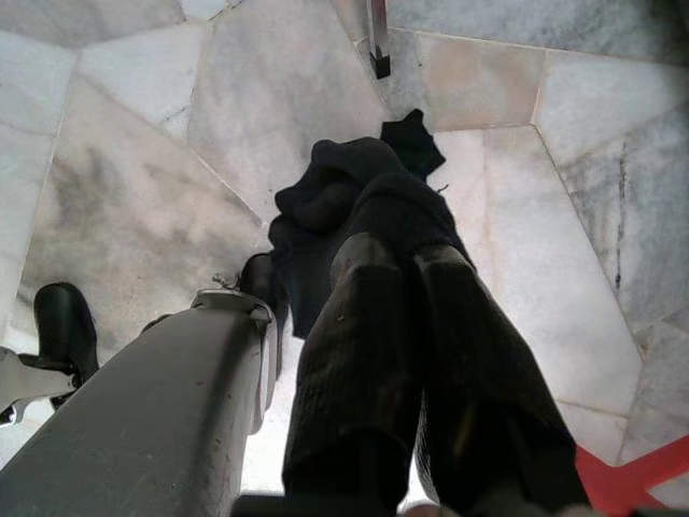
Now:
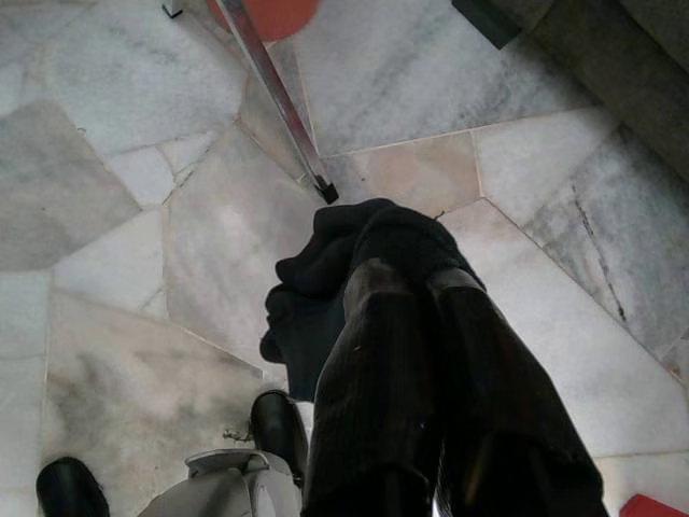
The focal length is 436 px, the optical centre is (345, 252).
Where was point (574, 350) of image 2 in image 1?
[560, 299]
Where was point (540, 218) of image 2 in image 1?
[580, 164]
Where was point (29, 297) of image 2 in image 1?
[50, 73]
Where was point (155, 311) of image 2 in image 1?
[174, 130]
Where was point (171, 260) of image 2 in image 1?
[203, 83]
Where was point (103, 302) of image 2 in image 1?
[124, 103]
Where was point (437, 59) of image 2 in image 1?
out of view
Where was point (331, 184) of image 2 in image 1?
[387, 57]
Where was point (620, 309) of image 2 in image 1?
[618, 276]
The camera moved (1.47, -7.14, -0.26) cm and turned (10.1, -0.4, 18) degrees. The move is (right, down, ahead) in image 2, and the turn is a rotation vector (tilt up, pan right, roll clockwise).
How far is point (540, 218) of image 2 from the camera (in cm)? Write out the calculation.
In image 1: (580, 164)
Lens distortion: small
Corrected for the turn = (580, 164) rotated by (-10.1, 0.4, -18) degrees = (550, 174)
Shift in y = 174 - 218 = -44 px
Pixels from centre = 174 - 252 = -78 px
Depth = (focal length · move down - pixels from centre · move ahead) / shift = (436 · (-7.14) - (-78) · (-0.26)) / (-44) = (-3113.04 - 20.28) / (-44) = -3133.32 / (-44) = 71.2 cm
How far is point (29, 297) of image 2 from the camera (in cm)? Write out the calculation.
In image 1: (50, 73)
Lens distortion: small
Corrected for the turn = (50, 73) rotated by (-10.1, 0.4, -18) degrees = (37, 250)
Shift in y = 250 - 297 = -47 px
Pixels from centre = 250 - 252 = -2 px
Depth = (focal length · move down - pixels from centre · move ahead) / shift = (436 · (-7.14) - (-2) · (-0.26)) / (-47) = (-3113.04 - 0.52) / (-47) = -3113.56 / (-47) = 66.2 cm
